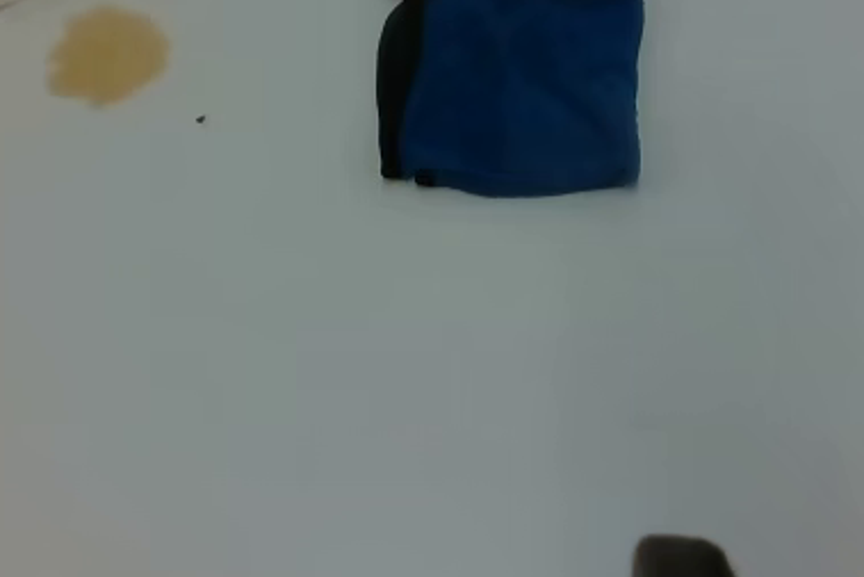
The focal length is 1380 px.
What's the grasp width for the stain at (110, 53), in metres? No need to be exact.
0.05 metres
